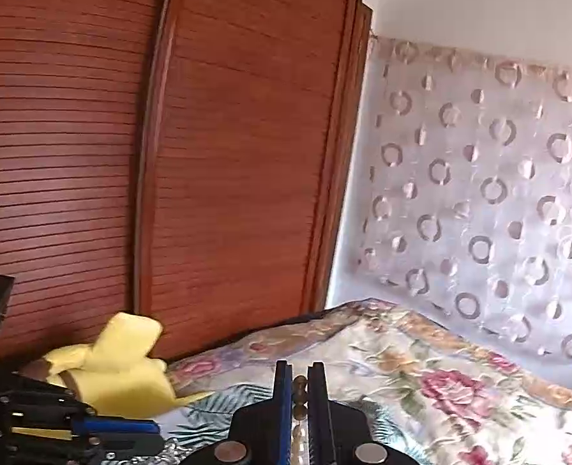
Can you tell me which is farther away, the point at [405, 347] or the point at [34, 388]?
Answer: the point at [405, 347]
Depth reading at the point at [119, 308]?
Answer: approx. 96.8 centimeters
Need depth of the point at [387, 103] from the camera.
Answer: approx. 225.7 centimeters
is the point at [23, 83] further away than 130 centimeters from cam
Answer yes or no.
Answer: no
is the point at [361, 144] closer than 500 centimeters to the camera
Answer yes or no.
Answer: yes
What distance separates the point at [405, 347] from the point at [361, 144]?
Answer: approx. 145.7 centimeters
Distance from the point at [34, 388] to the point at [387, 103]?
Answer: approx. 236.2 centimeters
